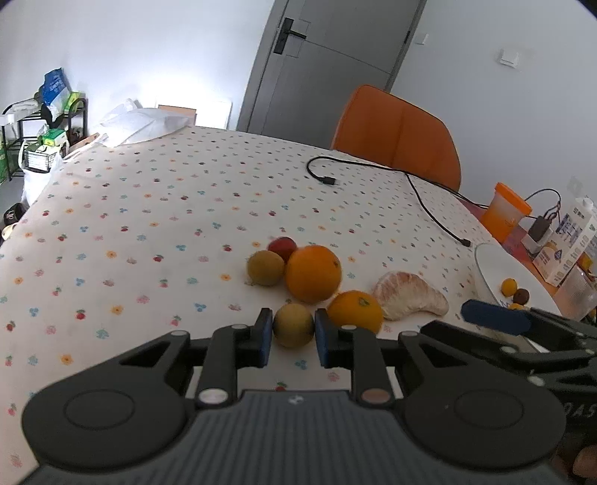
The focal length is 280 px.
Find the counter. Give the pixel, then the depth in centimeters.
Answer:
[149,231], 20.6 centimeters

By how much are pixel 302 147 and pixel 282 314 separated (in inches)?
16.00

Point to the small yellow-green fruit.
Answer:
[293,325]

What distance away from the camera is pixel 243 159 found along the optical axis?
0.37m

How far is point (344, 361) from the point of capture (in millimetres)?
97

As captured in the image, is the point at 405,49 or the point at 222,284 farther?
the point at 405,49

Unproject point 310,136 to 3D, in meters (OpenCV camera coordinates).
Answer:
(0.093, -0.733, 1.712)

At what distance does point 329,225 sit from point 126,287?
8.29 inches

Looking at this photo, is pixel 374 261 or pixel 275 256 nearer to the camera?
pixel 275 256

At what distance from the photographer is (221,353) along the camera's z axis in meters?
0.08

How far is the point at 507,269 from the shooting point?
1.073ft

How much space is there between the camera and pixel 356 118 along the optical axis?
0.66 meters

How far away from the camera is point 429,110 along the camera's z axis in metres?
1.26

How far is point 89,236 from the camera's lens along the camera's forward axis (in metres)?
0.18

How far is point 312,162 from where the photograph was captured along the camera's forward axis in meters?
0.43

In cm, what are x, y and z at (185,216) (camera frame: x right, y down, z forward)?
(-9.9, -2.9, 23.4)

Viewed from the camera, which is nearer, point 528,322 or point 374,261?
point 528,322

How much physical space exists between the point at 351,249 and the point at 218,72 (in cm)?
154.9

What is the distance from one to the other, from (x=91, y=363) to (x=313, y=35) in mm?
1757
